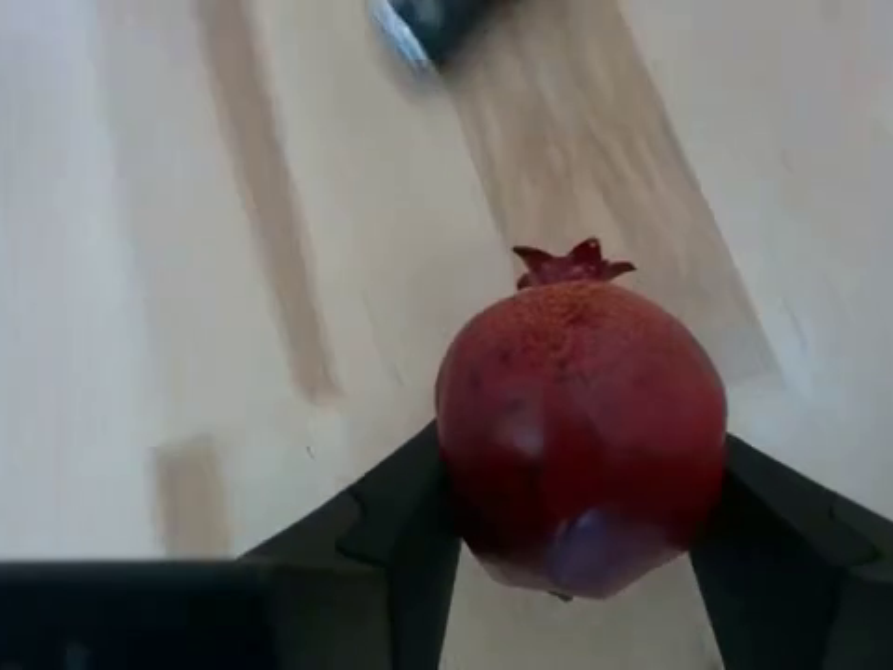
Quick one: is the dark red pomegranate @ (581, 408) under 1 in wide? no
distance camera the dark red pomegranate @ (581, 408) 72 mm
